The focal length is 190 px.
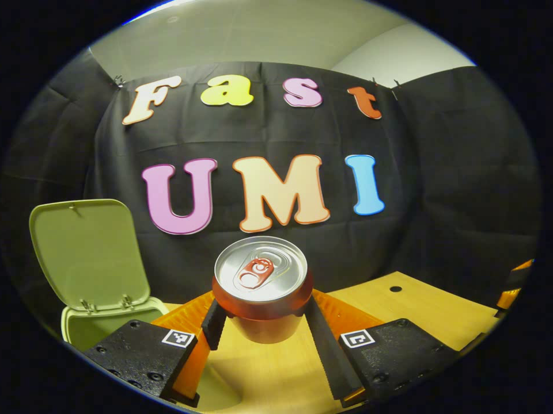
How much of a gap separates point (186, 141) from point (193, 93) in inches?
11.48

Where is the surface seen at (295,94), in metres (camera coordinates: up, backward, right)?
(0.579, -0.671, 0.090)

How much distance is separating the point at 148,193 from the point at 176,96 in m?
0.513

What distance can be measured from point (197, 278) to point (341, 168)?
0.743m

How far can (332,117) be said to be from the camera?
27.18 inches

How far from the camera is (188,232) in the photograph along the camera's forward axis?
23.36 inches

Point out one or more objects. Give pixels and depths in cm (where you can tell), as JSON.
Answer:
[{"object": "wooden desktop", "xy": [419, 310]}, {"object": "pop can", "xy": [261, 286], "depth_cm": 9.5}, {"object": "garbage bin", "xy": [90, 325]}]

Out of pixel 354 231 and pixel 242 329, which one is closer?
pixel 242 329

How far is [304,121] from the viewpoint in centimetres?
67.1

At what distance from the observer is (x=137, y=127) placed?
1.787 ft

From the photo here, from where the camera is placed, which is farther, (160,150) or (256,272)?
(160,150)

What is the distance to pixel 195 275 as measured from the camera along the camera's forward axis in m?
0.597

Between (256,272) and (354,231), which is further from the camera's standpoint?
(354,231)

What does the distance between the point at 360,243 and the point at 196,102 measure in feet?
3.159

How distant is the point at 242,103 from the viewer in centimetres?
64.1

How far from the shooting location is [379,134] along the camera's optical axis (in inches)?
27.58

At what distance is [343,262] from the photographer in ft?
2.222

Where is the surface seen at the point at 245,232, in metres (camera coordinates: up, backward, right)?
(-0.102, -0.626, -0.108)
